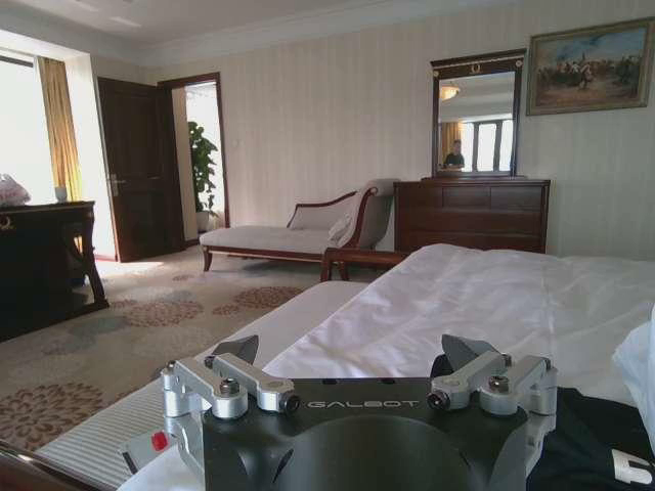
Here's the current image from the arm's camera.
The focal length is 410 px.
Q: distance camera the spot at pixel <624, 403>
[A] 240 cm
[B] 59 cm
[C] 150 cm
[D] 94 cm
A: [B] 59 cm
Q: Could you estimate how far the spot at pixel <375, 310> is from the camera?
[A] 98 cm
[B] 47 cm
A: [A] 98 cm
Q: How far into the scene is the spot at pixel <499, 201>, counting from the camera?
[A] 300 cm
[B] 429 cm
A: [A] 300 cm
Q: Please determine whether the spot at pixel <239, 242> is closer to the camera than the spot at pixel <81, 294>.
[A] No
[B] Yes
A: [A] No
